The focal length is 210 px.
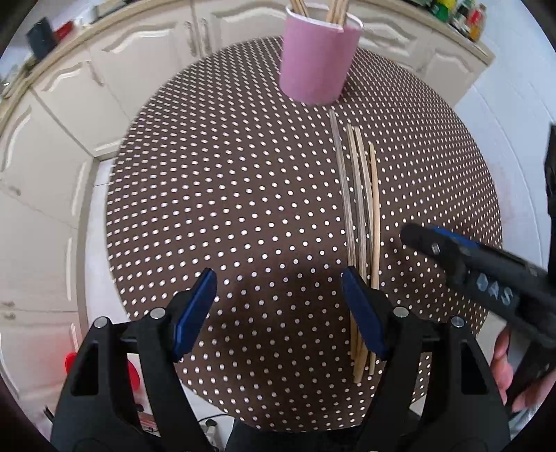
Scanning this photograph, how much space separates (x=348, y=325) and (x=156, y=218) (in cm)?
19.9

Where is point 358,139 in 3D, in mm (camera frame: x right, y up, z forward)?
(86, 82, 213)

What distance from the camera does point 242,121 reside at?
217 mm

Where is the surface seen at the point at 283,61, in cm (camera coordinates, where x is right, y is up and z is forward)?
(0.5, 17.8, 20.3)

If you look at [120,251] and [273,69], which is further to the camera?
[273,69]

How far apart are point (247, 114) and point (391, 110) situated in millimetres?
197

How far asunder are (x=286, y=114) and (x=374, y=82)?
0.171m

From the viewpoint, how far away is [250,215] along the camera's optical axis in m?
0.185

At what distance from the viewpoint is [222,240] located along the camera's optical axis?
177mm

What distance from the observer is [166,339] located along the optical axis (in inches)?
2.50

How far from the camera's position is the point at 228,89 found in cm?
23.3

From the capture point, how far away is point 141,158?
0.197m

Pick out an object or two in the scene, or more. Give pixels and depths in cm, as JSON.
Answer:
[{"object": "round brown polka-dot table", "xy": [226, 194], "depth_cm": 18.9}, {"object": "pink cup", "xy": [318, 58], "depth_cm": 16.9}]

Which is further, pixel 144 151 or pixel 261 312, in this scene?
pixel 144 151

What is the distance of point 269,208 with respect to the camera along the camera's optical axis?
188 millimetres

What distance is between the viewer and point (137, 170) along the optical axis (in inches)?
7.56

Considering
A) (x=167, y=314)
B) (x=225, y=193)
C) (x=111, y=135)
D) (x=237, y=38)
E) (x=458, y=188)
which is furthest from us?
(x=111, y=135)

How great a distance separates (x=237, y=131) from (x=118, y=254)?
0.178 meters
